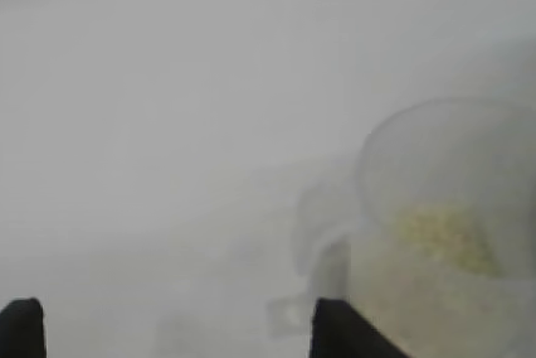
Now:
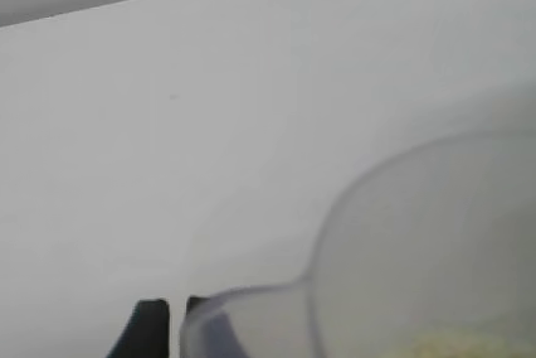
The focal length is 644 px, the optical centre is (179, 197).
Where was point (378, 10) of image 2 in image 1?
out of view
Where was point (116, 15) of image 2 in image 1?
out of view
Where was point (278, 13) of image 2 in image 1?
out of view
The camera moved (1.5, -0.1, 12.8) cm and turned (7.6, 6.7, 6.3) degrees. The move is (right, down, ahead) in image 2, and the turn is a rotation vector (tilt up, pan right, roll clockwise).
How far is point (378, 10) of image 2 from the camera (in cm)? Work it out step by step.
Same point in image 1: out of view, so can't triangulate
Estimated depth ~ 29.1 cm
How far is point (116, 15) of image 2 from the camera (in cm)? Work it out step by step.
Same point in image 1: out of view, so can't triangulate
Estimated depth ~ 30.9 cm
